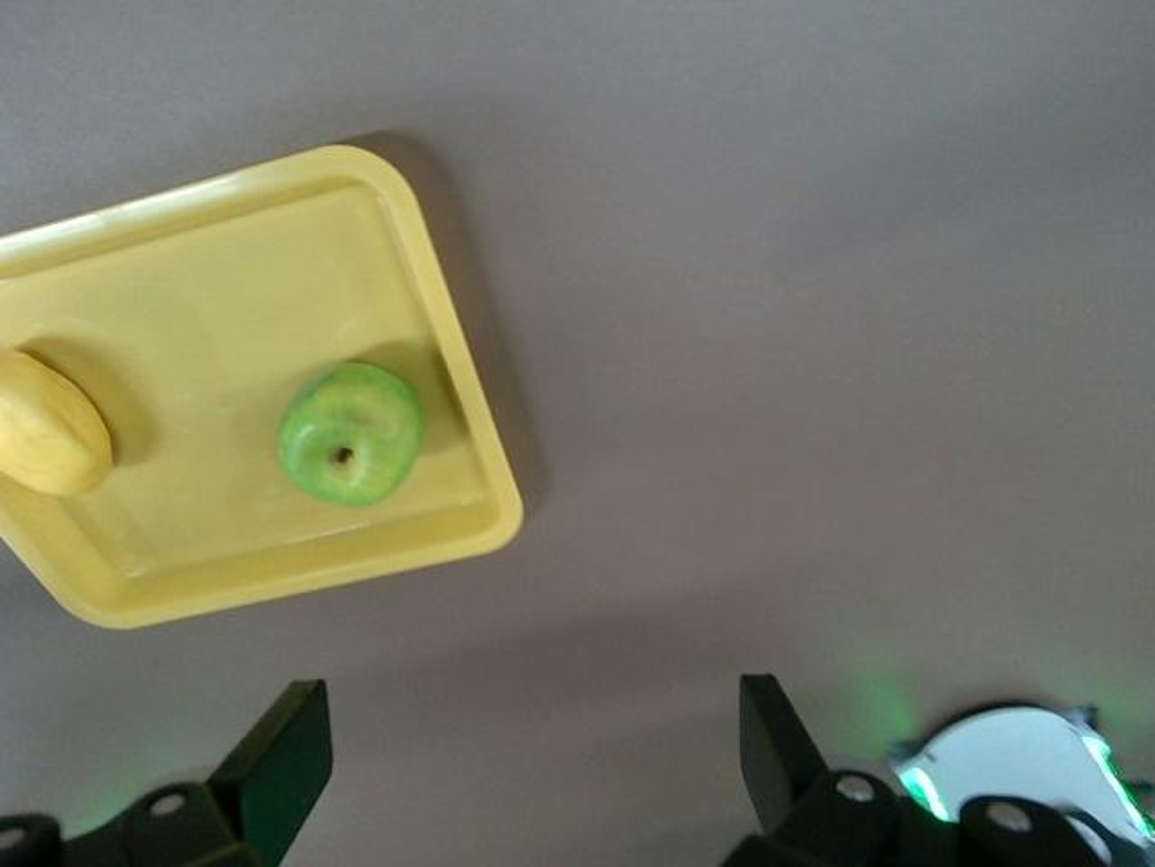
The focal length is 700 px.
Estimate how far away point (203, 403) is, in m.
0.434
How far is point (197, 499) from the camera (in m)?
0.472
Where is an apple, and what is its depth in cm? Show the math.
Location: (351, 436)
Endpoints: (320, 499), (383, 371)
Size in the image = √((383 - 320)² + (499 - 371)²) = 143 px
Real size ≈ 7.9 cm
Distance = focal length · real size / size in the image = 700 · 7.9 / 143 = 38.7 cm
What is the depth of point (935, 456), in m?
0.478
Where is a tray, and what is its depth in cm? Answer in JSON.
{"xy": [199, 271], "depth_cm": 38.9}
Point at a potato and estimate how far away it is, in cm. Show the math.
Location: (47, 423)
Endpoints: (56, 372), (56, 495)
Size in the image = 495 - 372 = 123 px
Real size ≈ 7.3 cm
Distance = focal length · real size / size in the image = 700 · 7.3 / 123 = 41.5 cm
